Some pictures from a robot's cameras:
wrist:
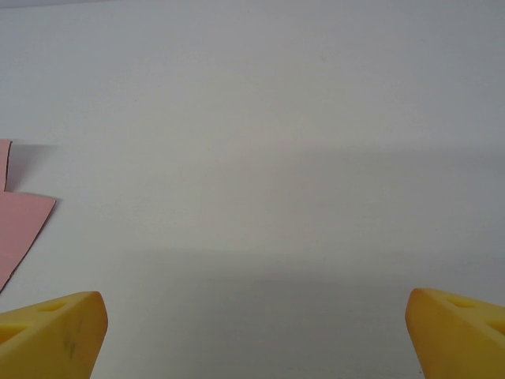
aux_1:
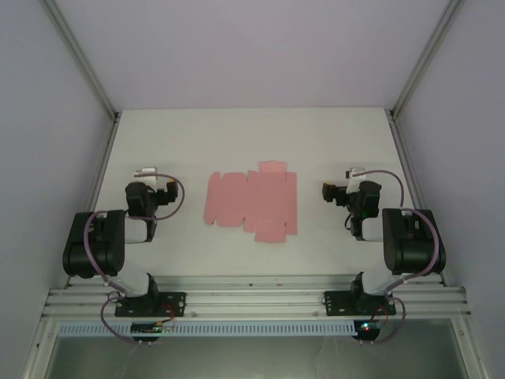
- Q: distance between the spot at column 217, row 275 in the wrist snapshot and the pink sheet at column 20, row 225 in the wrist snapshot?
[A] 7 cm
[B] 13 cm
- B
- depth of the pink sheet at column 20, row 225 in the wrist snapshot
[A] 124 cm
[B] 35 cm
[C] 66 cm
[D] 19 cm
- D
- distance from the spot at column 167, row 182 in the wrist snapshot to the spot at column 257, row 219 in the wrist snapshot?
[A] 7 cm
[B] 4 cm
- A
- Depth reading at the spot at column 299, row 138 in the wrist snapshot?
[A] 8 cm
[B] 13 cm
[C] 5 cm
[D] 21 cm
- D
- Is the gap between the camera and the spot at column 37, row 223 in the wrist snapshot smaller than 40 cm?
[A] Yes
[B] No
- A
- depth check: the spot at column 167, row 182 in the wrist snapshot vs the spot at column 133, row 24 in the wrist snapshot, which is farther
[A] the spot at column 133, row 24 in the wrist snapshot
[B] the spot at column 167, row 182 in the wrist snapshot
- A
